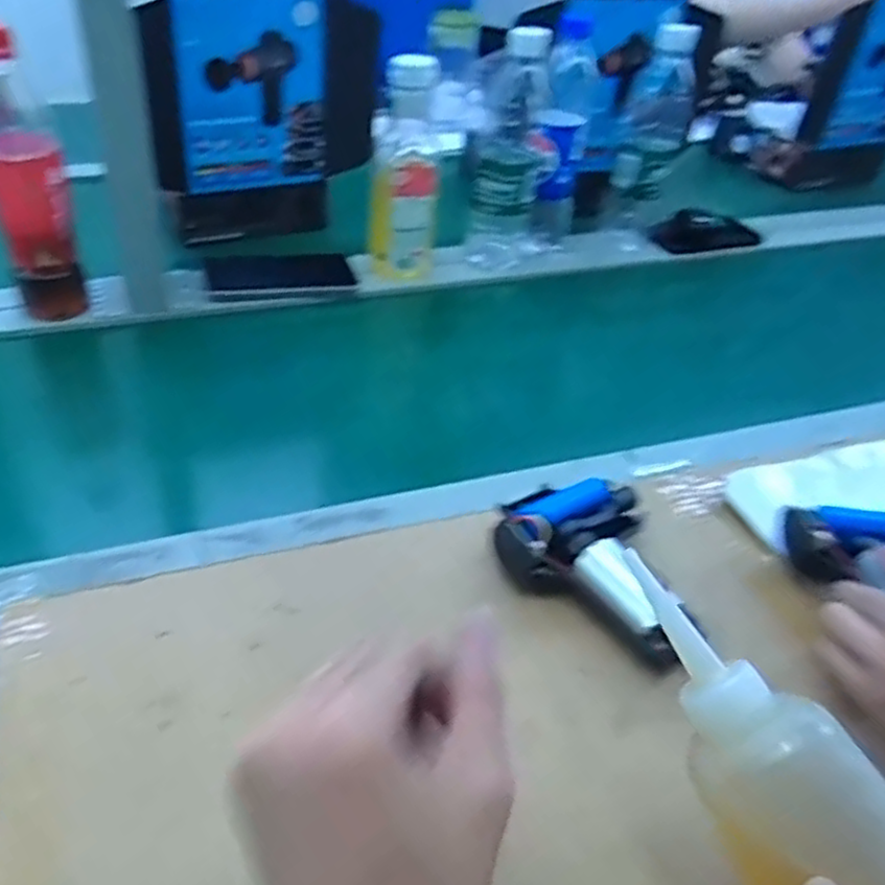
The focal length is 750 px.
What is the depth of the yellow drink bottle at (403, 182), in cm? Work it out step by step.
Opposite edges: (415, 54), (397, 282)
True size ≈ 22.9 cm
Apparent size = √((415 − 397)² + (282 − 54)²) = 229 px
Distance = focal length × true size ÷ apparent size = 750 × 22.9 ÷ 229 = 75.0 cm
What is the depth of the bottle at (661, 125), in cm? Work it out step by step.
Opposite edges: (678, 22), (637, 205)
True size ≈ 19.8 cm
Apparent size = √((678 − 637)² + (205 − 22)²) = 188 px
Distance = focal length × true size ÷ apparent size = 750 × 19.8 ÷ 188 = 79.0 cm
